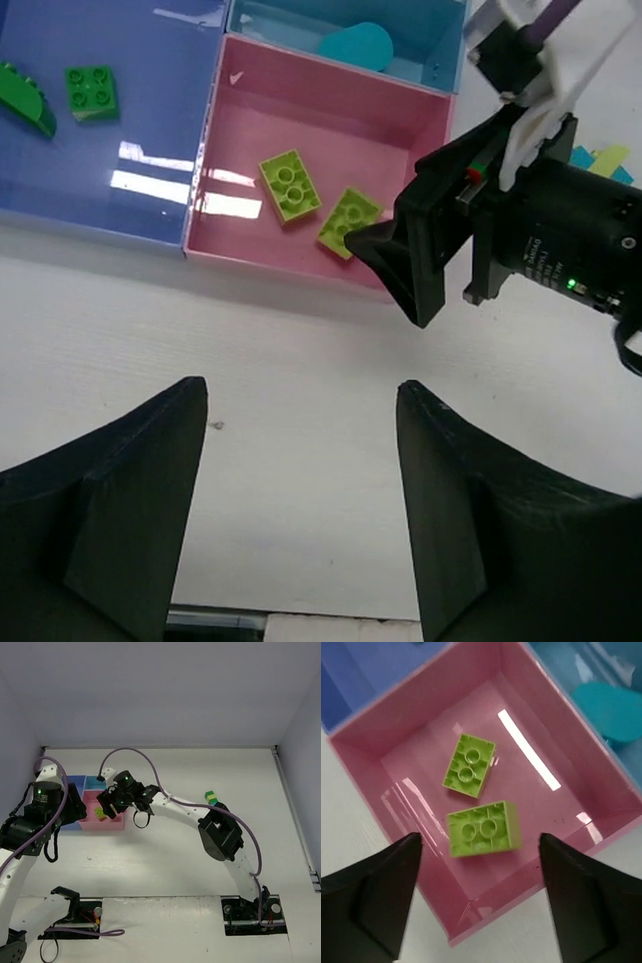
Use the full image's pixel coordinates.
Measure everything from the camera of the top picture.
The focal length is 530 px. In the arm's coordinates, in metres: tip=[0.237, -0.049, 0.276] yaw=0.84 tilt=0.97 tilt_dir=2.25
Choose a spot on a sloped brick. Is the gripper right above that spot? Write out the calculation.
Sloped brick: pixel (15, 97)
Spot straight below the gripper: (233, 373)
Error right in the picture ≈ -0.152 m
Error up in the picture ≈ 0.187 m
Picture right, in the arm's axes = (cos(yaw), sin(yaw)) = (cos(0.84), sin(0.84)) = (0.667, 0.745)
Picture up, in the arm's axes = (-sin(yaw), cos(yaw)) = (-0.745, 0.667)
Move = error right · picture right + error up · picture up = -0.152 · (0.667, 0.745) + 0.187 · (-0.745, 0.667) = (-0.241, 0.011) m
Target = tip + move = (0.237, -0.049) + (-0.241, 0.011) = (-0.004, -0.038) m
Length of the move = √((-0.241)² + 0.011²) = 0.241 m
Lined up (within 0.02 m)? 0.241 ≥ 0.02, so no
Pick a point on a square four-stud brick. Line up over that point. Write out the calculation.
Square four-stud brick: pixel (91, 91)
Spot straight below the gripper: (233, 373)
Error right in the picture ≈ -0.107 m
Error up in the picture ≈ 0.203 m
Picture right, in the arm's axes = (cos(yaw), sin(yaw)) = (cos(0.84), sin(0.84)) = (0.667, 0.745)
Picture up, in the arm's axes = (-sin(yaw), cos(yaw)) = (-0.745, 0.667)
Move = error right · picture right + error up · picture up = -0.107 · (0.667, 0.745) + 0.203 · (-0.745, 0.667) = (-0.223, 0.056) m
Target = tip + move = (0.237, -0.049) + (-0.223, 0.056) = (0.014, 0.007) m
Length of the move = √((-0.223)² + 0.056²) = 0.230 m
Lined up before the move (within 0.02 m)? 0.230 ≥ 0.02, so no
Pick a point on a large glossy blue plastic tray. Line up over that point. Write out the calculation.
Large glossy blue plastic tray: pixel (55, 174)
Spot straight below the gripper: (233, 373)
Error right in the picture ≈ -0.134 m
Error up in the picture ≈ 0.146 m
Picture right, in the arm's axes = (cos(yaw), sin(yaw)) = (cos(0.84), sin(0.84)) = (0.667, 0.745)
Picture up, in the arm's axes = (-sin(yaw), cos(yaw)) = (-0.745, 0.667)
Move = error right · picture right + error up · picture up = -0.134 · (0.667, 0.745) + 0.146 · (-0.745, 0.667) = (-0.198, -0.002) m
Target = tip + move = (0.237, -0.049) + (-0.198, -0.002) = (0.039, -0.051) m
Length of the move = √((-0.198)² + (-0.002)²) = 0.198 m
Lined up before the move (within 0.02 m)? 0.198 ≥ 0.02, so no
